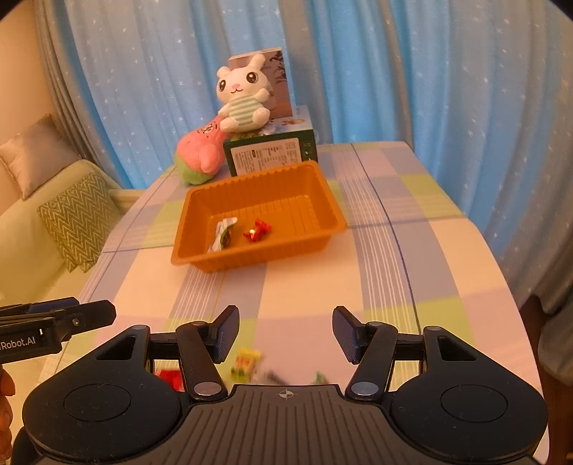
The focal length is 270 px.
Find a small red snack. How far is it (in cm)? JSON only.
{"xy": [261, 228], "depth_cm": 47.4}
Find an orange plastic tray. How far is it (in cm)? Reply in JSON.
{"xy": [293, 197], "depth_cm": 55.3}
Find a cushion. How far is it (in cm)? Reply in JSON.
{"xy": [80, 217], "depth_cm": 101.4}
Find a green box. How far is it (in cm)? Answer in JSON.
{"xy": [285, 142], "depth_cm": 55.1}
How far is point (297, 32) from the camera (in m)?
0.568
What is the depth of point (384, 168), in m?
0.613
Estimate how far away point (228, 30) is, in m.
0.650
